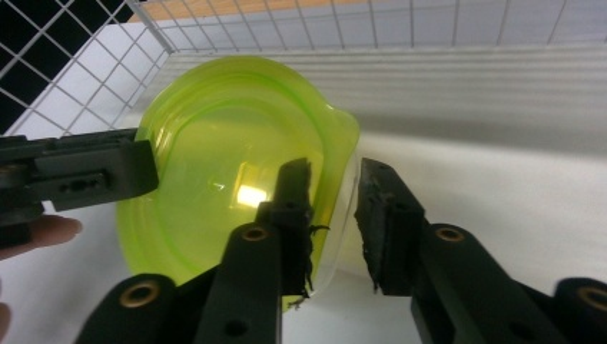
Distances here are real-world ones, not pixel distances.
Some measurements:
How distant is the spot at <493, 188> from the spot at <16, 264>? -> 13.6 inches
What's the z-distance of the spot at <550, 80> from the camera? -> 6.6 inches
When you look at this picture and think about how far things are from the camera, which would you say is nearer, the spot at <16, 264> or the spot at <508, 39>? -> the spot at <508, 39>
Check whether the distance from the camera to the spot at <561, 188> exceeds 10 inches. -> no
Please report the distance between the lens and the spot at <301, 132>. -> 4.6 inches
